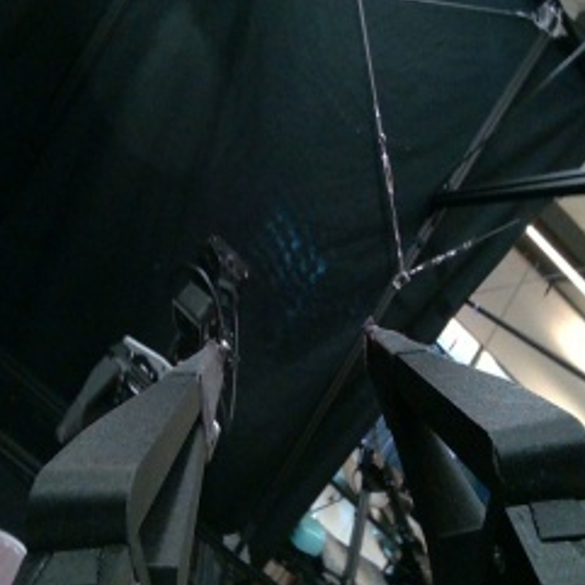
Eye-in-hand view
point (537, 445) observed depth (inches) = 3
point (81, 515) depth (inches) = 3
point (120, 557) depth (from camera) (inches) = 3
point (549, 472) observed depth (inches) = 3
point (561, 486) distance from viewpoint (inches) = 3
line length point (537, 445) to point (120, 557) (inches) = 3
